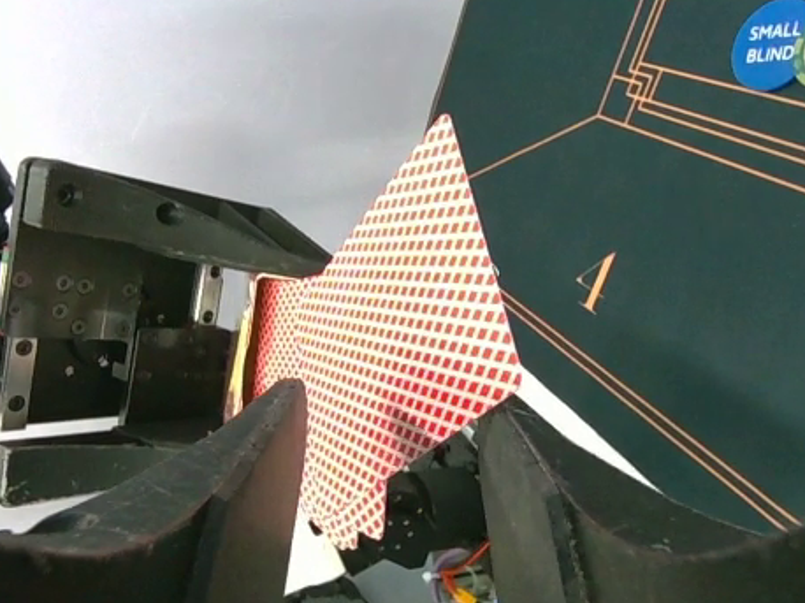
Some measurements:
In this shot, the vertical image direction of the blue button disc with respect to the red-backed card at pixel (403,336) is up.
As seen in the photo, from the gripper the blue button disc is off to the right.
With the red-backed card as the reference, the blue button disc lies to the right in the picture.
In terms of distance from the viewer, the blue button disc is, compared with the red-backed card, farther.
